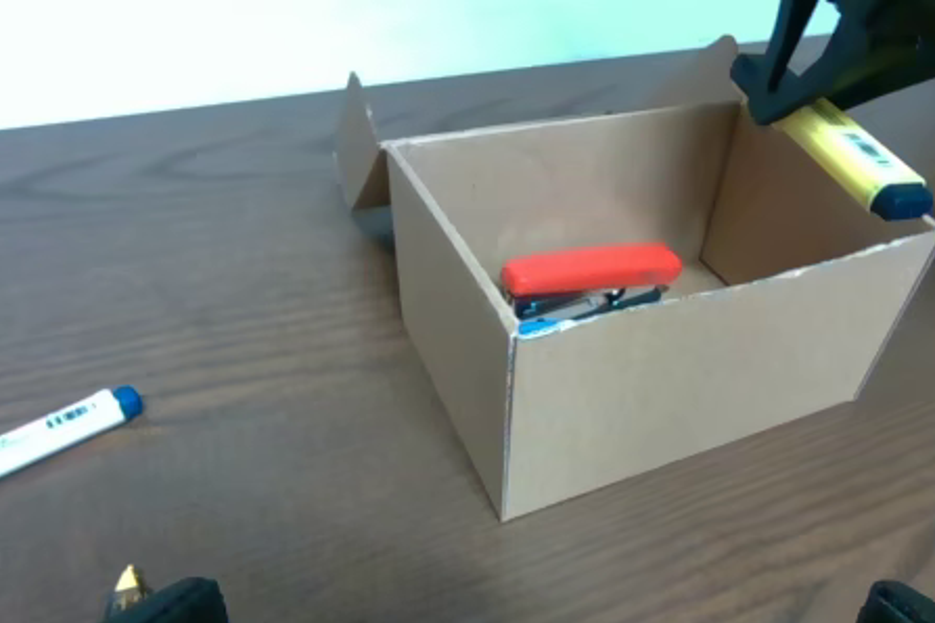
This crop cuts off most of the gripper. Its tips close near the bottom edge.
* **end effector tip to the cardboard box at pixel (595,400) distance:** 149 mm
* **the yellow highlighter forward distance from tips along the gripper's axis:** 193 mm
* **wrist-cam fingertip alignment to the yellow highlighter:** Right by 120 mm / up by 35 mm
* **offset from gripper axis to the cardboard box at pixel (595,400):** Right by 21 mm / down by 41 mm
